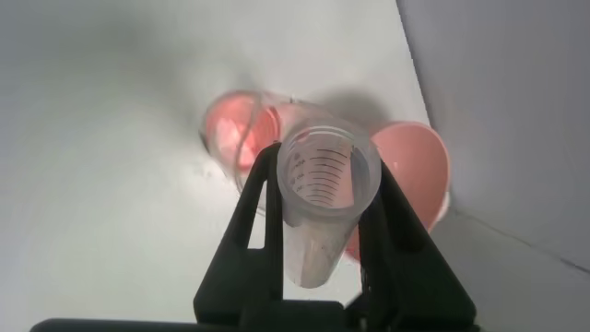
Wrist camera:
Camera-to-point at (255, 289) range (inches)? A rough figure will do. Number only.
3
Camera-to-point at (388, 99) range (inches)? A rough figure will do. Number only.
14
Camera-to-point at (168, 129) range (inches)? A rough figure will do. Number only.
10
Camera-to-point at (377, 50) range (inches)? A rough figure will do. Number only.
13
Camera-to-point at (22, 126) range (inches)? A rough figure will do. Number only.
8
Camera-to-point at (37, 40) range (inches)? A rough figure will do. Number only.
8
